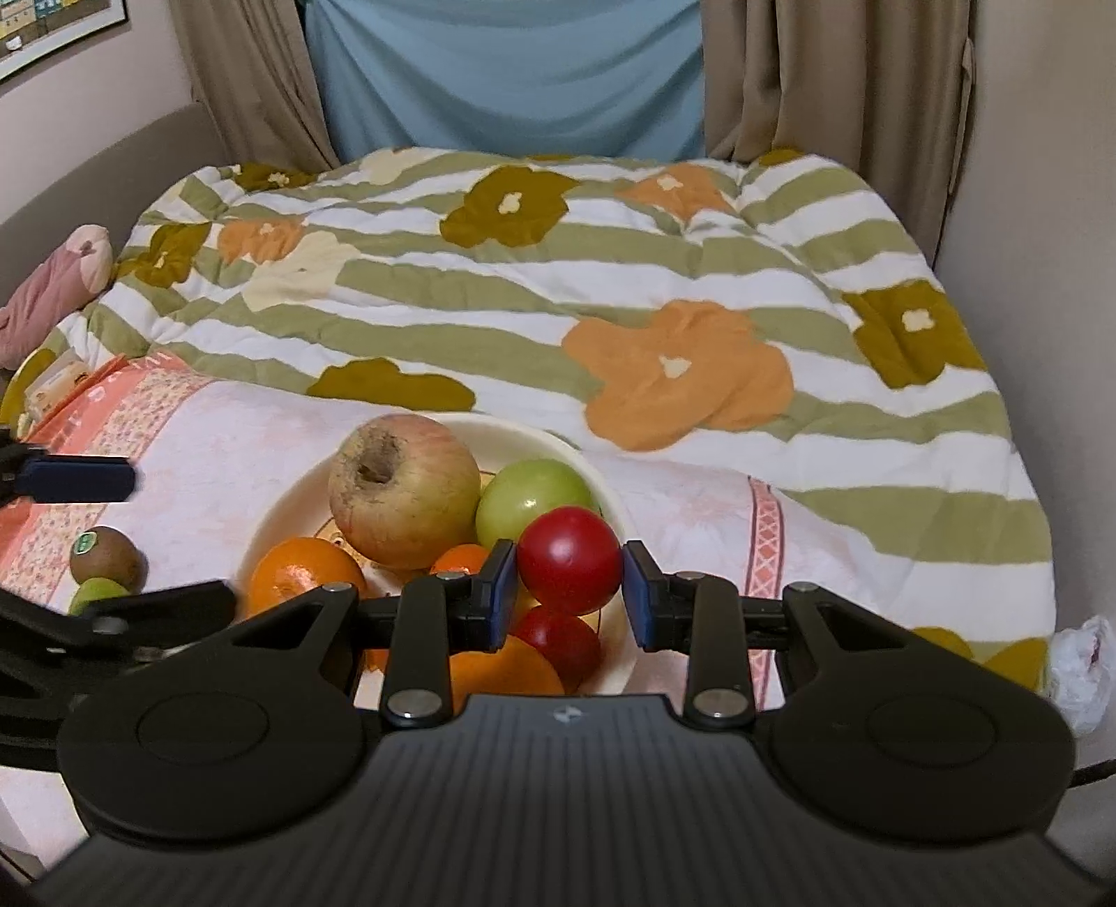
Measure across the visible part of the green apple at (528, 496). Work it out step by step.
Real span ≈ 4.9 cm
Opposite edges: (475, 518), (580, 475)
Span in pixels = √((580 - 475)² + (518 - 475)²) = 113 px
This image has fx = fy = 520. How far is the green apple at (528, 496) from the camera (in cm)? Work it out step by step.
Distance = focal length · real span / span in pixels = 520 · 4.9 / 113 = 22.5 cm
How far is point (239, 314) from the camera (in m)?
0.81
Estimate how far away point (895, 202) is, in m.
1.00
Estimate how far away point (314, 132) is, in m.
1.26
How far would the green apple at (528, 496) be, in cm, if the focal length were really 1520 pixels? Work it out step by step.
Distance = focal length · real span / span in pixels = 1520 · 4.9 / 113 = 65.9 cm
